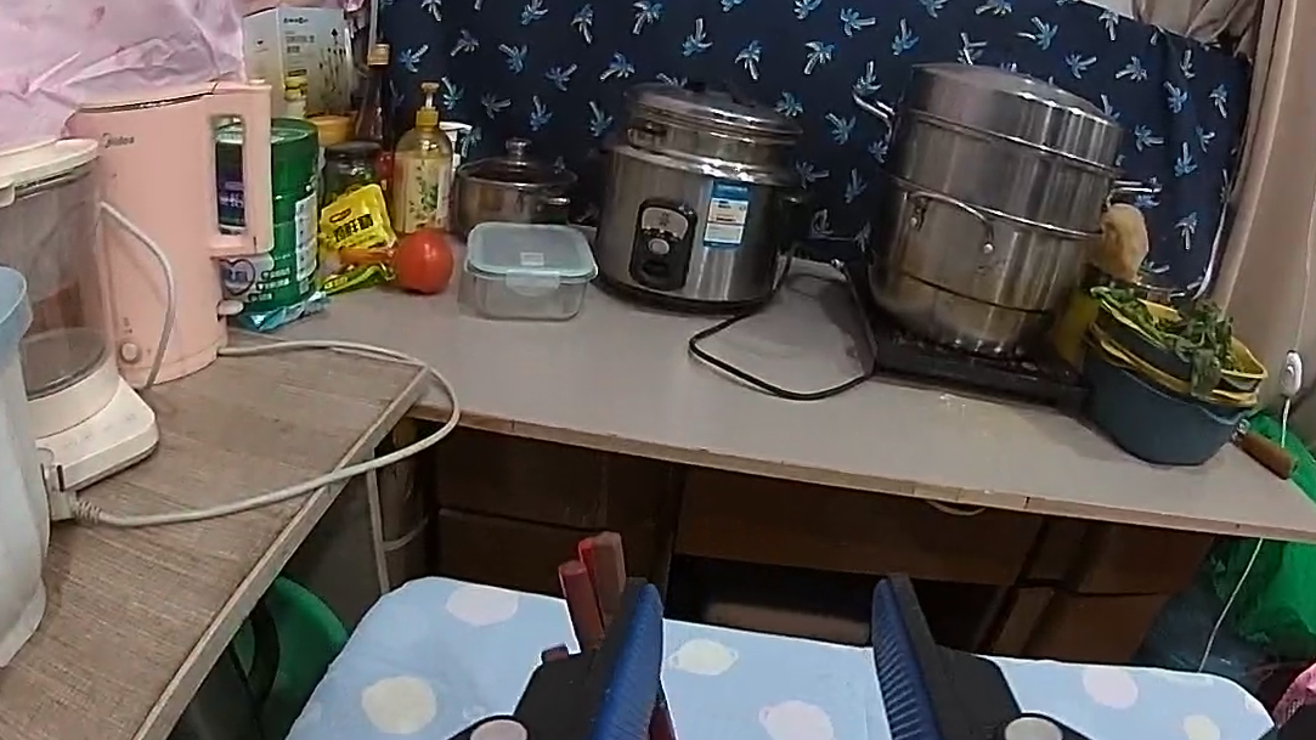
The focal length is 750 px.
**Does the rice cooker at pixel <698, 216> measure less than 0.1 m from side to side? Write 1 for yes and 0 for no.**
0

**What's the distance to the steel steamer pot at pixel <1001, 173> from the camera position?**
76 cm

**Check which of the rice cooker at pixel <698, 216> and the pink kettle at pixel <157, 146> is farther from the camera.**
The rice cooker

